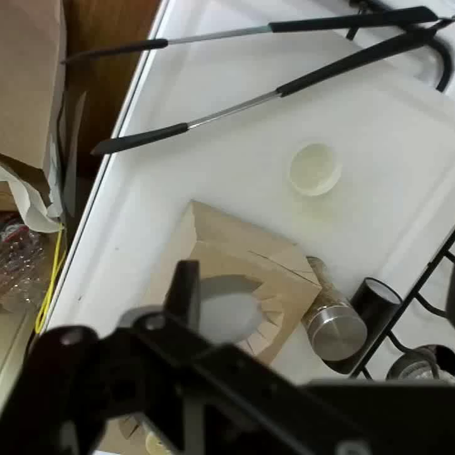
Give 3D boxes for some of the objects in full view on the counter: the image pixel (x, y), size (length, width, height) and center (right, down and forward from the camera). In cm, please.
- white plastic cup: [316, 167]; [4.1, 3.8, 1.5]; [7.1, -4.8, 38.2] cm

